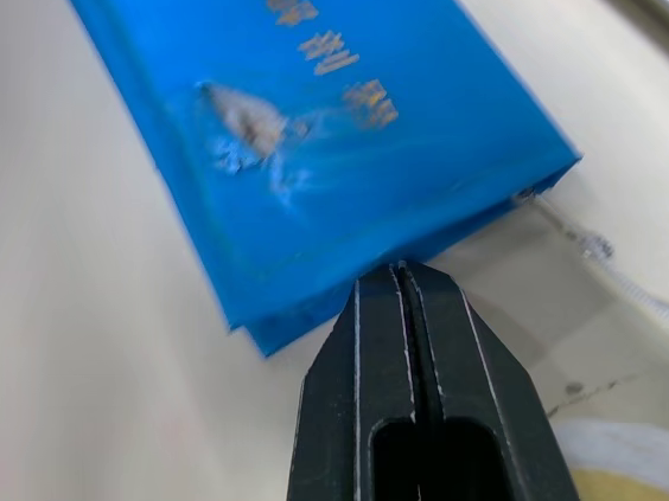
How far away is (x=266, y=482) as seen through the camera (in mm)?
91

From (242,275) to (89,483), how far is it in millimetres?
49

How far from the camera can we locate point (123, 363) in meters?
0.098

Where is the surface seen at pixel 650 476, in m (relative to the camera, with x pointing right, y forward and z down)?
(0.060, 0.085, 0.043)

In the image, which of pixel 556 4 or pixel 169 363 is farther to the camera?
pixel 556 4

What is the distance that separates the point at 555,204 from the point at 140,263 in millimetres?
98

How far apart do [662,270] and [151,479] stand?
4.93 inches

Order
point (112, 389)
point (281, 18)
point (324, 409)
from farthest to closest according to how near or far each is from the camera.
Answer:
point (281, 18) > point (112, 389) > point (324, 409)

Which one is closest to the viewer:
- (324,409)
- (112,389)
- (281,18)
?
(324,409)

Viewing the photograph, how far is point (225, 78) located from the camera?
0.114m

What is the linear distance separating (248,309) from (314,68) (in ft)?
0.205

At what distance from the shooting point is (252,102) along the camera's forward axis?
0.112 m

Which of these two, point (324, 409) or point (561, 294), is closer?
point (324, 409)

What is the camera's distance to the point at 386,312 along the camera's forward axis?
79 millimetres

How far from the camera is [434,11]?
0.401 ft

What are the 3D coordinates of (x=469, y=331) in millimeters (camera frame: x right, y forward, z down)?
(20, 70, 12)

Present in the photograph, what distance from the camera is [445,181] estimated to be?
4.07 inches

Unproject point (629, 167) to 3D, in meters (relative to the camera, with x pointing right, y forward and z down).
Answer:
(0.079, 0.120, -0.022)

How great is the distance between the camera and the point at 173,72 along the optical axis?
0.115 metres

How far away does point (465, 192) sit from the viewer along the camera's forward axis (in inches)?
4.04

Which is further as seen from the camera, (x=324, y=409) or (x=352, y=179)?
(x=352, y=179)

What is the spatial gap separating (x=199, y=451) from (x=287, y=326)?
3.0 centimetres

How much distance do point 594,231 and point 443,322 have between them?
0.065m
